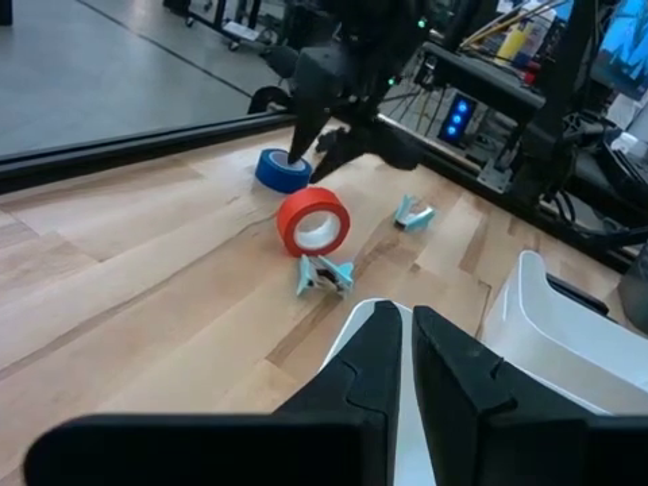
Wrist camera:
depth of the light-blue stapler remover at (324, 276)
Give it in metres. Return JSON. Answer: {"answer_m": 0.373}
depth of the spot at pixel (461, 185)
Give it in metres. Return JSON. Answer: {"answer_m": 0.720}
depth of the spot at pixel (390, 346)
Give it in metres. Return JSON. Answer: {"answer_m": 0.080}
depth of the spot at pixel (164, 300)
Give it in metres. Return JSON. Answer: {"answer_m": 0.303}
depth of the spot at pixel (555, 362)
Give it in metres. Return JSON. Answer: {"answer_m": 0.269}
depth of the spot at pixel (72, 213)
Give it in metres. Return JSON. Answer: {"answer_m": 0.341}
